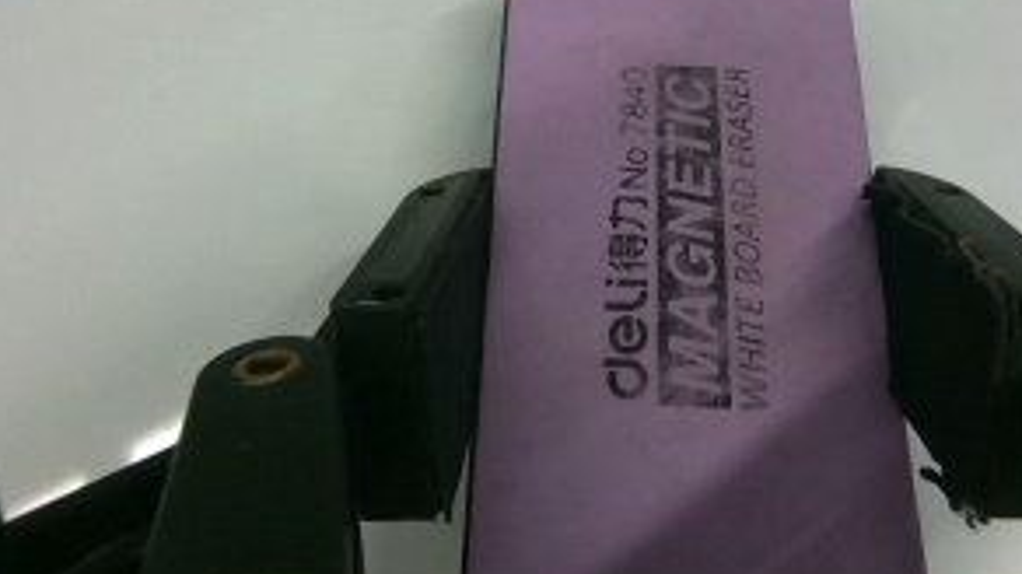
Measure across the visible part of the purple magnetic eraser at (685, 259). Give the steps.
Physical size ≈ 4.4 cm
Edges: (491, 259), (876, 259)
Size in the image = 876 − 491 = 385 px
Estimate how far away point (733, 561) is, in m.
0.074
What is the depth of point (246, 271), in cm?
12.6
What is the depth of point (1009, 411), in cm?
6.7
